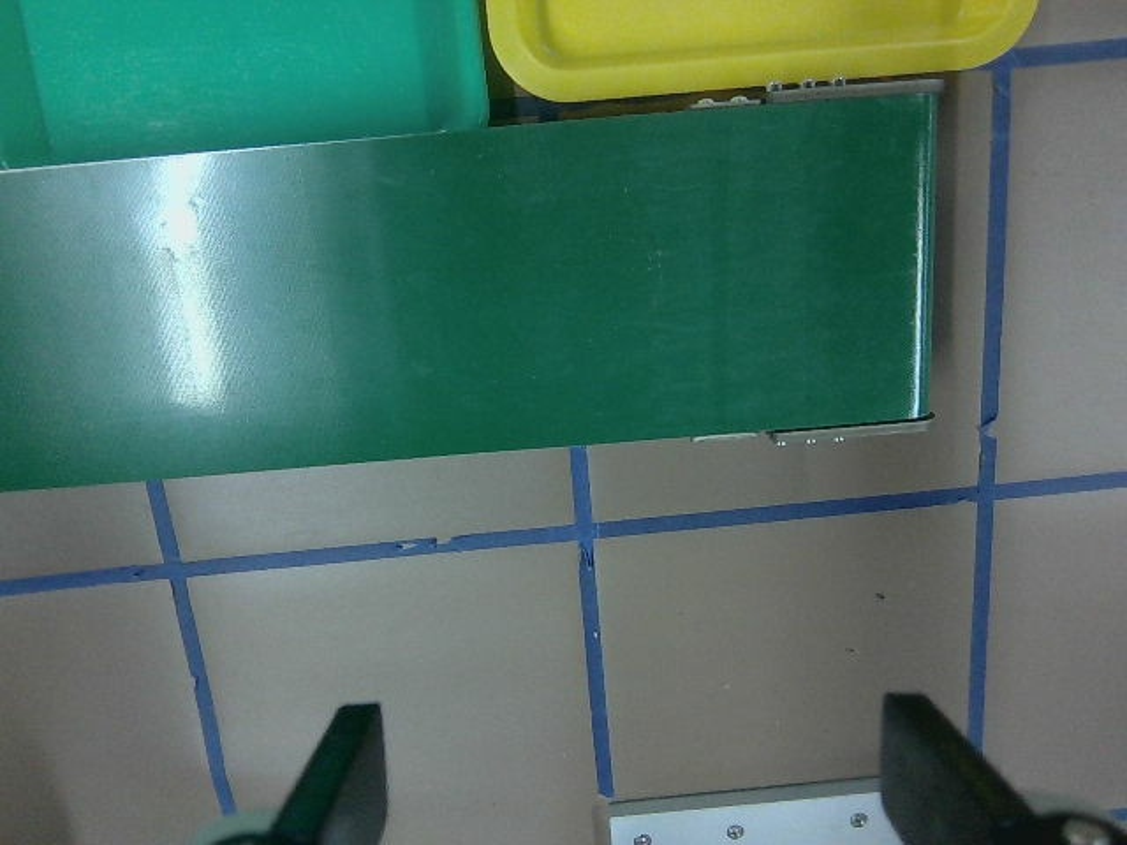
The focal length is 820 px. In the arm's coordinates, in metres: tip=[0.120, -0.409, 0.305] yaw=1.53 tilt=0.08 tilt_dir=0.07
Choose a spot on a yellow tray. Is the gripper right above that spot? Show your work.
Yellow tray: pixel (566, 48)
Going straight down, the gripper lands at: (587, 444)
Error right in the picture ~ -0.005 m
Error up in the picture ~ 0.195 m
Picture right, in the arm's axes = (cos(yaw), sin(yaw)) = (cos(1.53), sin(1.53)) = (0.041, 0.999)
Picture up, in the arm's axes = (-sin(yaw), cos(yaw)) = (-0.999, 0.041)
Move = error right * picture right + error up * picture up = -0.005 * (0.041, 0.999) + 0.195 * (-0.999, 0.041) = (-0.195, 0.003) m
Target = tip + move = (0.120, -0.409) + (-0.195, 0.003) = (-0.075, -0.406) m
Distance to move = sqrt((-0.195)**2 + 0.003**2) = 0.195 m
Lined up (within 0.02 m)? 0.195 >= 0.02, so no
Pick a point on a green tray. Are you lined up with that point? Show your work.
Green tray: pixel (103, 78)
Going straight down, the gripper lands at: (587, 444)
Error right in the picture ~ -0.242 m
Error up in the picture ~ 0.188 m
Picture right, in the arm's axes = (cos(yaw), sin(yaw)) = (cos(1.53), sin(1.53)) = (0.041, 0.999)
Picture up, in the arm's axes = (-sin(yaw), cos(yaw)) = (-0.999, 0.041)
Move = error right * picture right + error up * picture up = -0.242 * (0.041, 0.999) + 0.188 * (-0.999, 0.041) = (-0.198, -0.234) m
Target = tip + move = (0.120, -0.409) + (-0.198, -0.234) = (-0.078, -0.643) m
Distance to move = sqrt((-0.198)**2 + (-0.234)**2) = 0.307 m
Lined up (within 0.02 m)? 0.307 >= 0.02, so no
